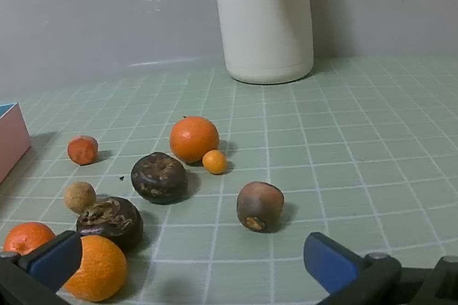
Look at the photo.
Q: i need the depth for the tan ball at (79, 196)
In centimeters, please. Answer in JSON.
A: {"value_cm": 25.4}
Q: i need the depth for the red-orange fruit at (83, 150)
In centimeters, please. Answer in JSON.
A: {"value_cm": 32.8}
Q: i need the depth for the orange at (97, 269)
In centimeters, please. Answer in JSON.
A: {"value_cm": 17.4}
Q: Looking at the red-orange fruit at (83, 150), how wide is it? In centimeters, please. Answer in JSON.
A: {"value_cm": 3.3}
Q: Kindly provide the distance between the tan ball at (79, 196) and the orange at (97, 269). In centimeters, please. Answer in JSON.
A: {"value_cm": 9.2}
